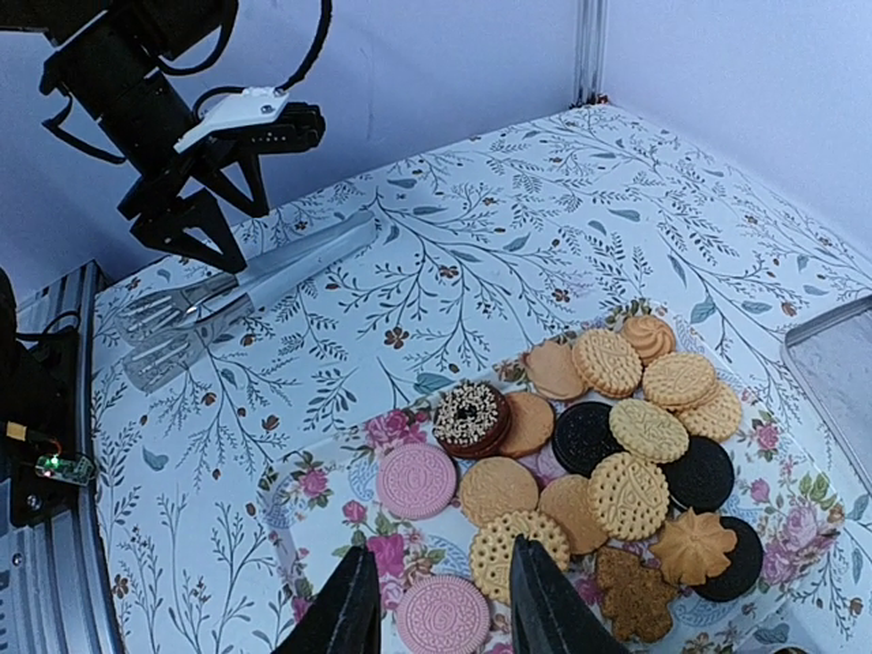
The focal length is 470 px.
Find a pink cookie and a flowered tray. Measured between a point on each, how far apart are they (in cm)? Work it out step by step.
Pink cookie: at (416, 483), depth: about 24.1 cm
Flowered tray: at (322, 510), depth: about 24.0 cm
Difference across the image: about 5.6 cm
Depth difference = 24.1 - 24.0 = 0.1 cm
Distance = sqrt(difference across the image^2 + depth difference^2) = sqrt(5.6^2 + 0.1^2) = 5.6 cm
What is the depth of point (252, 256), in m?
0.41
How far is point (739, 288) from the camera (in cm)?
33.1
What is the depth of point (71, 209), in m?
0.39
